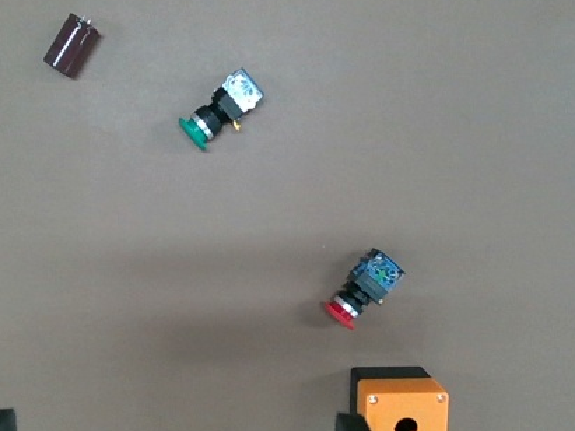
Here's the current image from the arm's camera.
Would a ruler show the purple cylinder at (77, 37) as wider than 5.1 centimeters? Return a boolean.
False
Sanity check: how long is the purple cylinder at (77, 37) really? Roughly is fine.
5 centimeters.
